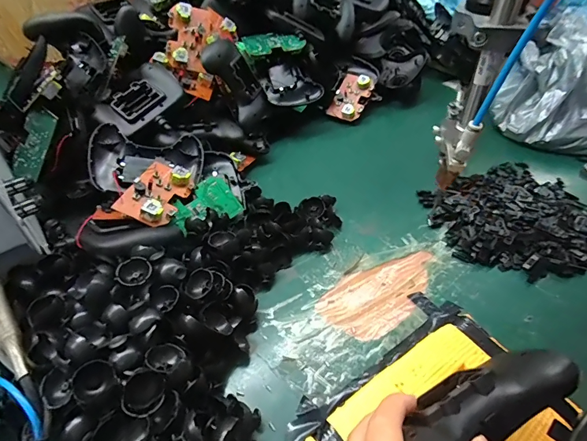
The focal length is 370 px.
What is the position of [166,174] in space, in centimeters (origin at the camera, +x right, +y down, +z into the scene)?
(-14.6, -5.3, 42.1)

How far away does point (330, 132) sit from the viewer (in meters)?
0.65

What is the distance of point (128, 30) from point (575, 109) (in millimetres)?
674

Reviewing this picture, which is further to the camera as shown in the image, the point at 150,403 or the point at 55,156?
the point at 55,156

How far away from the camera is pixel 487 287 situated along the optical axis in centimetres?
39.5

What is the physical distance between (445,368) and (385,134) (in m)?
0.45

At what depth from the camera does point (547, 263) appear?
1.338 feet

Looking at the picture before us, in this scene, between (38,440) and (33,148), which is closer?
(38,440)

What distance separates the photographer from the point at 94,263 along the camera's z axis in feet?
1.07

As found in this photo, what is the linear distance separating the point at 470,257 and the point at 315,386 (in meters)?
0.23

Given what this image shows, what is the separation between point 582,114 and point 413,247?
0.38 meters

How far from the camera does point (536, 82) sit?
1.857 ft

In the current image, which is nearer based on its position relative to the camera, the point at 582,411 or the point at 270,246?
the point at 582,411

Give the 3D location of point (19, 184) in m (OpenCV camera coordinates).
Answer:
(-0.255, -0.034, 0.342)

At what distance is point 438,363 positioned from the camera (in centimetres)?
31.6

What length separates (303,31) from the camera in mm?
596

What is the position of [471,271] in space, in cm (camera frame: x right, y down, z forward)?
(19.9, 5.7, 41.1)

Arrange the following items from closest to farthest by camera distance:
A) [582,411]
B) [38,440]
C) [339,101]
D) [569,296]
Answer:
[38,440] < [582,411] < [569,296] < [339,101]

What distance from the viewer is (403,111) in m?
0.68

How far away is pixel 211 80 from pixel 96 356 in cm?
41.4

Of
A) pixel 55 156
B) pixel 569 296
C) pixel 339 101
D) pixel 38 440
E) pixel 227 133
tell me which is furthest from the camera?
pixel 339 101

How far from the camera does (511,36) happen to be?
200 millimetres

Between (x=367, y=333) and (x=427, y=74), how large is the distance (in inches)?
22.47
